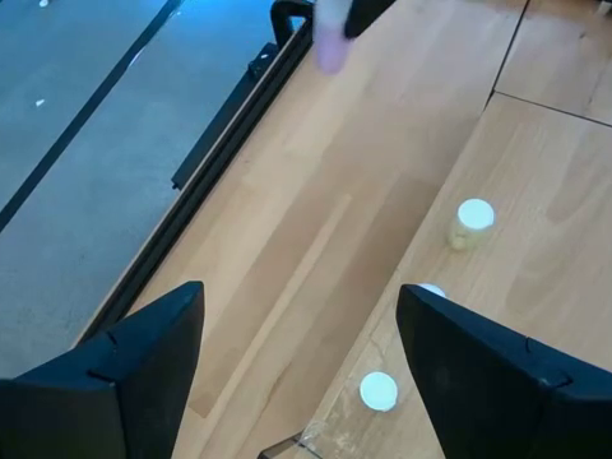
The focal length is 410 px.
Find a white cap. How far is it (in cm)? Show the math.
Pixel: (474, 212)
Edge pixels: (458, 214), (494, 214)
Size in pixels = 494 - 458 = 36 px
True size ~ 2.8 cm
Distance from the camera = focal length * true size / size in pixels = 410 * 2.8 / 36 = 31.9 cm
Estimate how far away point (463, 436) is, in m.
0.08
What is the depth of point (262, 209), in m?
0.49
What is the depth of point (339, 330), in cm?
42.3
